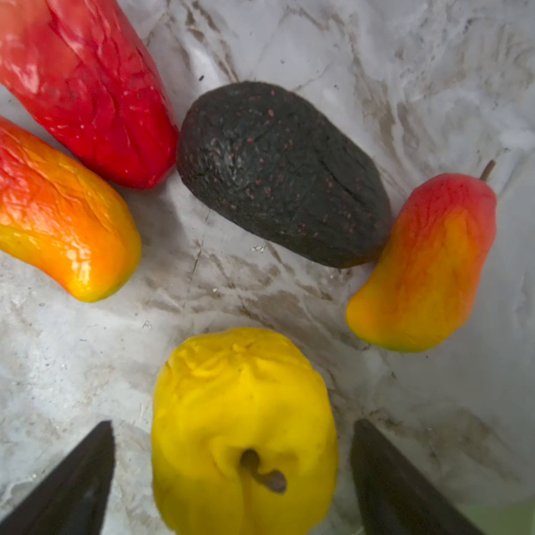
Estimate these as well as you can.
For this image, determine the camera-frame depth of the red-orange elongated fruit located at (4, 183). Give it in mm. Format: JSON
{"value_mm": 93}
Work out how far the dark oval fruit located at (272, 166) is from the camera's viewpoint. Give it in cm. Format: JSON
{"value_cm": 9.9}
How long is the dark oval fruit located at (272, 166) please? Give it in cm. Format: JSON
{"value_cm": 8.5}
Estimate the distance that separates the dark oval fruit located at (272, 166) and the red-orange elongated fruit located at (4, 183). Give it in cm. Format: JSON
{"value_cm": 8.4}
